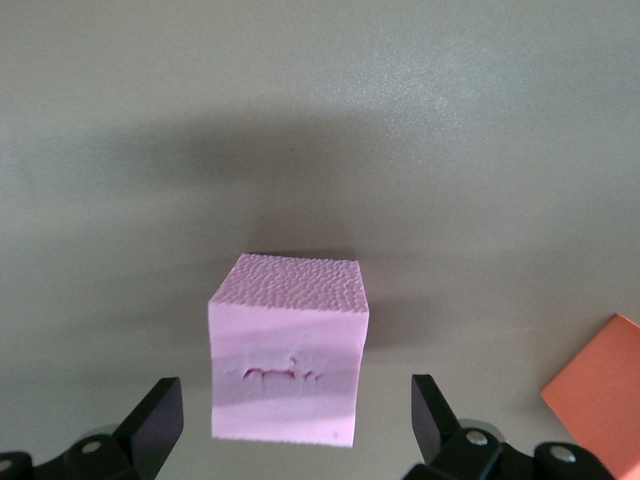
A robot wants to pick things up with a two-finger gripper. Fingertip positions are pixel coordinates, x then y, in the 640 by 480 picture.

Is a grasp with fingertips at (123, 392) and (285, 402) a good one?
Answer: No

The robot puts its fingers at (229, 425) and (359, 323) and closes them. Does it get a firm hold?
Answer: No

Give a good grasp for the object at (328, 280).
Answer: [[205, 332], [377, 344]]

